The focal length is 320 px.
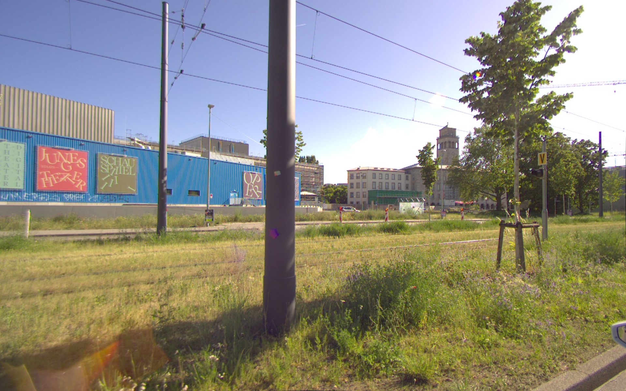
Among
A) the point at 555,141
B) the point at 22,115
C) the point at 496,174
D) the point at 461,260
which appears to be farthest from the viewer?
the point at 555,141

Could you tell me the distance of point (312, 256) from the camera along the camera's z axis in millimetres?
9018

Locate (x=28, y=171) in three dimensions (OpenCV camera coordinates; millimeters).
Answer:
(-28105, -2453, 31502)

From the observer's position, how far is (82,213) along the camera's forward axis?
23744mm

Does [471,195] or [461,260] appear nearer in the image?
[461,260]

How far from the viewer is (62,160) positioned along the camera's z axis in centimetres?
3371

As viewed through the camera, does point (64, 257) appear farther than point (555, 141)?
No

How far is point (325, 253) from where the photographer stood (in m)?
9.31

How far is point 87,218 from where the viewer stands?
22.0m

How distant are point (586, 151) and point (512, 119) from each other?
82324mm

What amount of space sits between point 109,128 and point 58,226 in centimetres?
4264

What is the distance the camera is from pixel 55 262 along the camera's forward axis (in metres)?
7.71

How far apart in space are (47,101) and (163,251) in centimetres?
5503

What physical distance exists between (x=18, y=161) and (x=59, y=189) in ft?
13.4

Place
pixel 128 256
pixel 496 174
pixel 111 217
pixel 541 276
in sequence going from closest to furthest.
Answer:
1. pixel 541 276
2. pixel 128 256
3. pixel 111 217
4. pixel 496 174

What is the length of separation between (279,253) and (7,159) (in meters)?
35.1

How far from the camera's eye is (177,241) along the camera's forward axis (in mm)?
11826

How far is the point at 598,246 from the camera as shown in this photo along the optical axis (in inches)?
379

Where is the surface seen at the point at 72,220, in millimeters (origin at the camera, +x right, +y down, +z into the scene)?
(-16425, 1482, 21732)

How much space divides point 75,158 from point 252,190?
85.1ft

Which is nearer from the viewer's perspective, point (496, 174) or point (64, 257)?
point (64, 257)

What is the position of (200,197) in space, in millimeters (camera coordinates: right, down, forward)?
(-16957, 31, 47302)

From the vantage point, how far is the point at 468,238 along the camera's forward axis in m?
14.3
